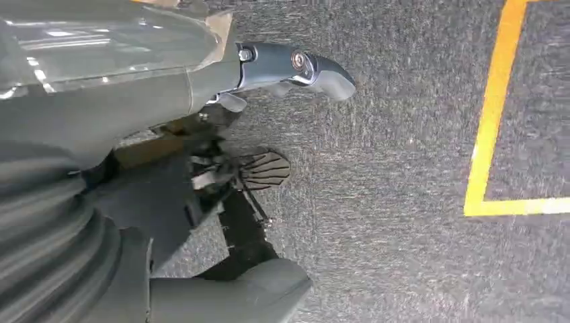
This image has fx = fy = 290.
the surface at (406, 68) z distance from camera	0.548 m
the surface at (497, 220) z-depth	0.674 m
depth to the surface at (470, 126)	0.589 m
the surface at (437, 49) camera range	0.535 m
the surface at (540, 36) z distance from camera	0.525 m
3D distance between the surface at (550, 245) and the surface at (470, 126)	0.393 m
the surface at (437, 217) depth from viewpoint	0.669 m
